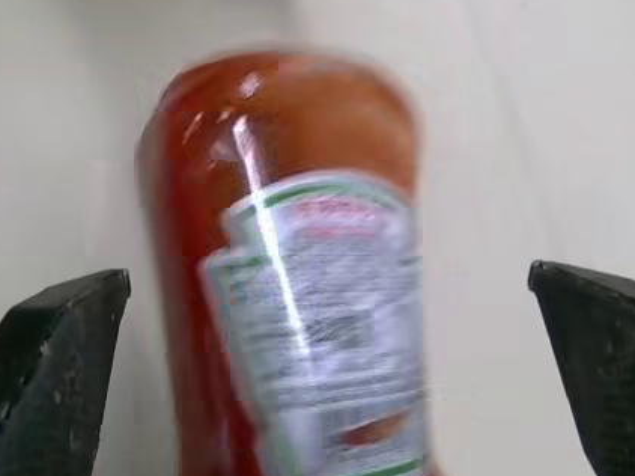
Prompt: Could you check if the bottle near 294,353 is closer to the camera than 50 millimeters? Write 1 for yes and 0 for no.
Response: 0

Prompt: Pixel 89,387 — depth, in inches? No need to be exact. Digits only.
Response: 3

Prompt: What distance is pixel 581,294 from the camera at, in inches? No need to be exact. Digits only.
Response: 3

